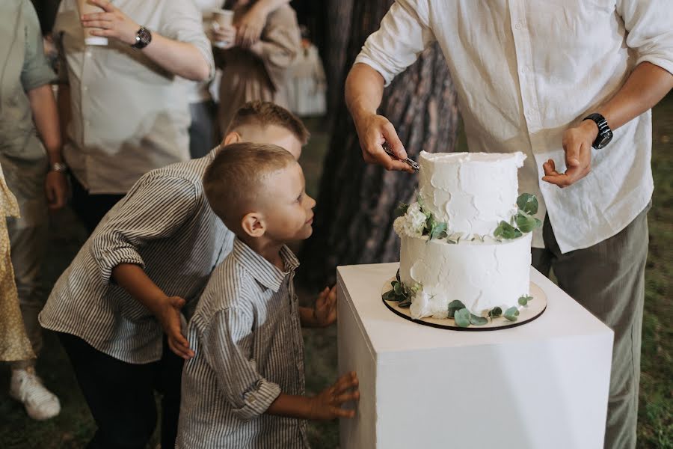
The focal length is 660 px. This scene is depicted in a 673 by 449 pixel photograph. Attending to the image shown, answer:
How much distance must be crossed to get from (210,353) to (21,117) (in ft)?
5.08

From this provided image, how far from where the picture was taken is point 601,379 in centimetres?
145

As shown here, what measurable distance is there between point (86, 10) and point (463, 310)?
1.70 metres

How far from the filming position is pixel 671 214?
197 inches

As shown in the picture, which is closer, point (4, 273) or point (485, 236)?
point (485, 236)

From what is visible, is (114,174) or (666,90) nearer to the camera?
(666,90)

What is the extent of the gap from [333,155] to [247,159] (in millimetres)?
2151

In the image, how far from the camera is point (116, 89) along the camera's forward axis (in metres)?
2.49

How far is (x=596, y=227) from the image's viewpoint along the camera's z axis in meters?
1.85

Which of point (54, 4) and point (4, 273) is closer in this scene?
point (4, 273)

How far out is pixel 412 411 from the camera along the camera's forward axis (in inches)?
55.3

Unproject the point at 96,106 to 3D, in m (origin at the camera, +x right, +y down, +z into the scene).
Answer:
(-0.92, -0.45, 2.51)

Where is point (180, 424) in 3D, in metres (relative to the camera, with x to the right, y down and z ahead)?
(-0.41, 0.53, 1.73)

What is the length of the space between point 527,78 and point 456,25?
0.28 meters

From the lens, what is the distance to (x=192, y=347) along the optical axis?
5.29 ft

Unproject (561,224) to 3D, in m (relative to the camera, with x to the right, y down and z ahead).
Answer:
(0.64, 0.00, 1.88)

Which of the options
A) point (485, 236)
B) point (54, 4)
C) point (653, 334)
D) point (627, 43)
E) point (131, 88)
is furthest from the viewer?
point (54, 4)

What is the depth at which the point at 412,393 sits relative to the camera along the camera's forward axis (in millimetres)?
1387

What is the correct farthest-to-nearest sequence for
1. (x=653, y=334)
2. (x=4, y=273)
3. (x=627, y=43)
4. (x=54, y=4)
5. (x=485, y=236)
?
(x=54, y=4)
(x=653, y=334)
(x=4, y=273)
(x=627, y=43)
(x=485, y=236)

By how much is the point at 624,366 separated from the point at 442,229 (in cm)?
90

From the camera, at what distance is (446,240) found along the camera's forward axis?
55.6 inches

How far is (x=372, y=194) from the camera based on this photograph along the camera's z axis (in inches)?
139

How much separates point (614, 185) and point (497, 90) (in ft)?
1.36
